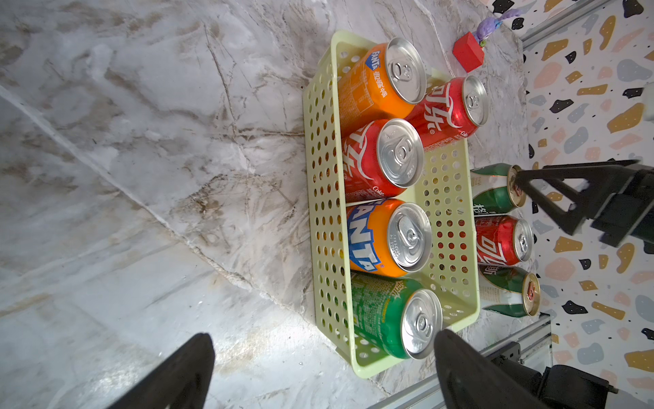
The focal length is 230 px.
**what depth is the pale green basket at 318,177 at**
24.4 centimeters

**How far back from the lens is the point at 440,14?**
44.0 centimeters

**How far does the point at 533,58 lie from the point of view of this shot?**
67.8 centimeters

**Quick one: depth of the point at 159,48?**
20.9 centimeters

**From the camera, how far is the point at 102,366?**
17.8 centimeters

